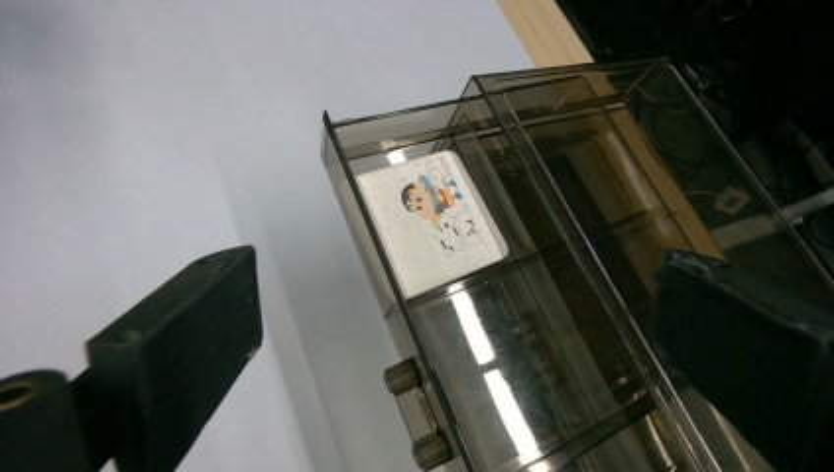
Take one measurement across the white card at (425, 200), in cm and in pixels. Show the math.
Actual span: about 5.6 cm
Opposite edges: (408, 159), (457, 277)
Span in pixels = sqrt((457 - 408)^2 + (277 - 159)^2) = 128 px
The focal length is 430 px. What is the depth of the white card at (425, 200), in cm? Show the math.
Depth = focal length * actual span / span in pixels = 430 * 5.6 / 128 = 18.8 cm
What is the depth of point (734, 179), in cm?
21.5
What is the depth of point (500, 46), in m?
0.36
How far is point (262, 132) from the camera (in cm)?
26.5
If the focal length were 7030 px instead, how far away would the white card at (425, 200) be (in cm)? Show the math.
Depth = focal length * actual span / span in pixels = 7030 * 5.6 / 128 = 307.6 cm
